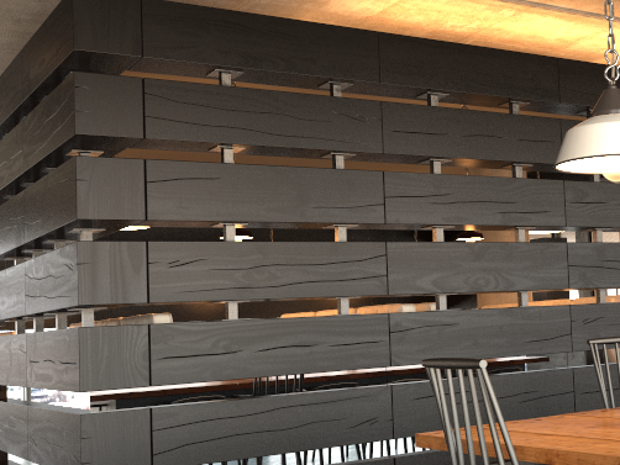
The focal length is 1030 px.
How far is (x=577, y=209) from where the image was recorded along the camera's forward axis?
6210 mm

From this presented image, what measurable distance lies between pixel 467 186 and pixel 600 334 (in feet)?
4.23

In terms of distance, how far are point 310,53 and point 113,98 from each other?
1009 millimetres

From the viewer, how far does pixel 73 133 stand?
5.18 meters

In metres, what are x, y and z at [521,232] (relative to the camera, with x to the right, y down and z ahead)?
(1.26, 0.00, 6.18)

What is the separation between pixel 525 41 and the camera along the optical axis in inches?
284

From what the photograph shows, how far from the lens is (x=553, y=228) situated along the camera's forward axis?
629 centimetres

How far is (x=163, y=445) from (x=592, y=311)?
2599 millimetres

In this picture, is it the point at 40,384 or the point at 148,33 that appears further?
the point at 40,384

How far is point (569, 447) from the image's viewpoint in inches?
99.9

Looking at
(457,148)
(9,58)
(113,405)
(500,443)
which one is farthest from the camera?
(9,58)

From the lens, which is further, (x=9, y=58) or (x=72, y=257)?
(x=9, y=58)

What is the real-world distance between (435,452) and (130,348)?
168 cm

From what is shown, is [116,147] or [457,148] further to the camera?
[457,148]

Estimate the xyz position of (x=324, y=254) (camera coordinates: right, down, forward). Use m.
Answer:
(0.09, 0.12, 5.54)

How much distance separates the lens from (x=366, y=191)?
18.6 feet

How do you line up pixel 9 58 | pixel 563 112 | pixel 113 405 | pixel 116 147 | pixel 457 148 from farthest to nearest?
1. pixel 9 58
2. pixel 563 112
3. pixel 457 148
4. pixel 116 147
5. pixel 113 405

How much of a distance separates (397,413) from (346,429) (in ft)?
0.97

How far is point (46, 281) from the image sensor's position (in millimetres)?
5711

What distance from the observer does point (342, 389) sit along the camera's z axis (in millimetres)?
5554

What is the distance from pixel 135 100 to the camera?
17.3 ft

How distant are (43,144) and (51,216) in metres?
0.40

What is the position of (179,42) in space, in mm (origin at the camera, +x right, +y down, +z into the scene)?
(-585, -914, 5372)
